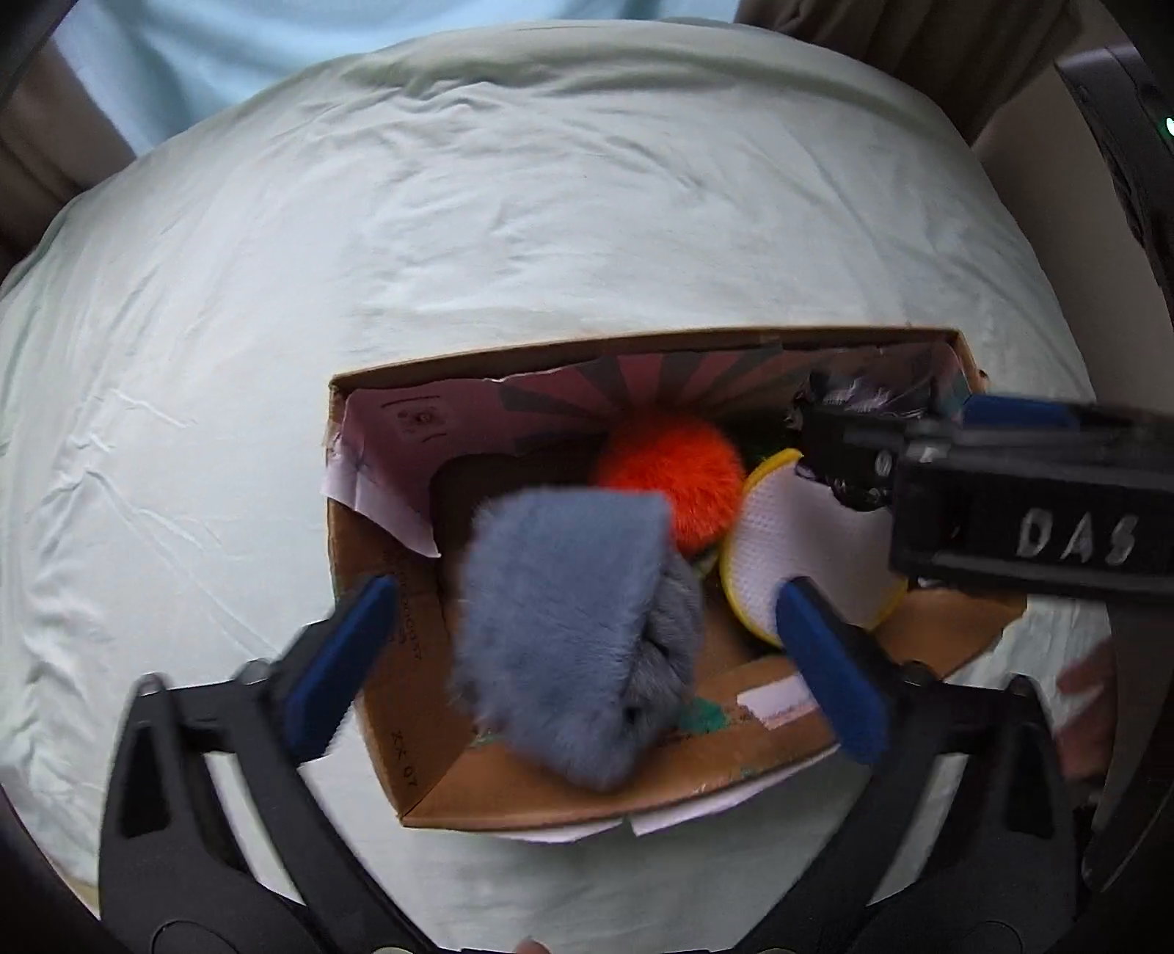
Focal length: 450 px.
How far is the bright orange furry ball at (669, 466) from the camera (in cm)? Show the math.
Physical size ≈ 6.7 cm
Edge pixels: (619, 427), (735, 518)
Size in pixels = √((735 − 619)² + (518 − 427)²) = 147 px
Distance = focal length × physical size ÷ size in pixels = 450 × 6.7 ÷ 147 = 20.5 cm
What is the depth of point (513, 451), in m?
0.22
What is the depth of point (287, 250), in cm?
27.0
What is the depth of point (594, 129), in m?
0.31
